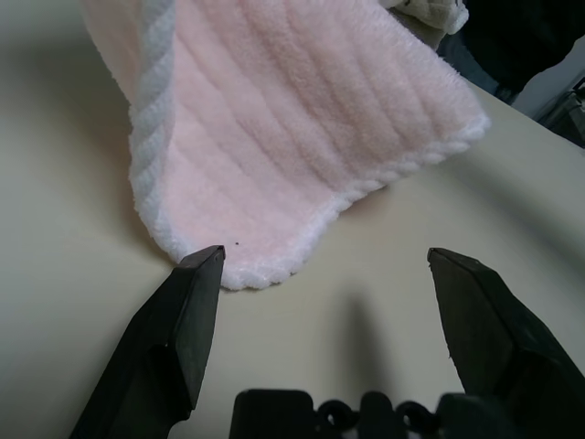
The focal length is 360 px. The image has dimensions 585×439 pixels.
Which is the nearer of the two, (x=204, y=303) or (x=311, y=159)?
(x=204, y=303)

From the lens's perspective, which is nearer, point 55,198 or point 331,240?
point 55,198

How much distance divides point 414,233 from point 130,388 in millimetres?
178

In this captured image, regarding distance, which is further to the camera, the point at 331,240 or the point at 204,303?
the point at 331,240

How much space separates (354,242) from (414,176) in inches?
4.33

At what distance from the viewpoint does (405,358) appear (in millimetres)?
146

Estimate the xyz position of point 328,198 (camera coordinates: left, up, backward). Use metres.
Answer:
(-0.018, 0.013, -0.181)

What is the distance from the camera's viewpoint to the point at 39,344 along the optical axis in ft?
0.313

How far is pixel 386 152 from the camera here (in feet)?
0.559

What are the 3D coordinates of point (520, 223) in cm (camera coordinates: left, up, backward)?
(-18.1, 0.1, -28.7)

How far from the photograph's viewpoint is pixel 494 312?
0.270ft

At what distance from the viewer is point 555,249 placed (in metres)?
0.281

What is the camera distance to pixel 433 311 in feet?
0.565

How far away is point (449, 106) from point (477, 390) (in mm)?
116

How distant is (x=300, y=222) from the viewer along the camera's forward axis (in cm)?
17.0

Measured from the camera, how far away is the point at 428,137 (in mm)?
163

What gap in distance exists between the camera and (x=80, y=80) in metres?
0.179

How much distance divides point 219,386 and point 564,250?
0.300m

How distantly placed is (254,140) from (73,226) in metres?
0.083

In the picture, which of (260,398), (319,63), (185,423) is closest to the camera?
(260,398)

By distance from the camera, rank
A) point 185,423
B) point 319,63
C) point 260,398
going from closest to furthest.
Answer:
point 260,398
point 185,423
point 319,63

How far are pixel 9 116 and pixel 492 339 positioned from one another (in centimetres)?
18.4

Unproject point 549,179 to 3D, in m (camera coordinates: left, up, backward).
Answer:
(-0.283, 0.050, -0.397)
